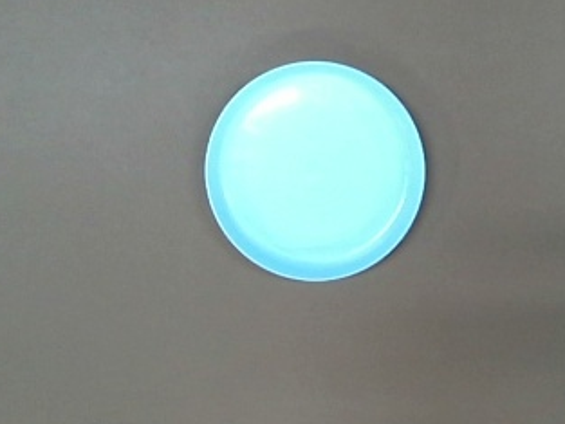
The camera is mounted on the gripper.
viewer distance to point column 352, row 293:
61.7 centimeters
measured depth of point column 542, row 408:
60.9 centimeters
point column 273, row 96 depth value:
60.0 centimeters
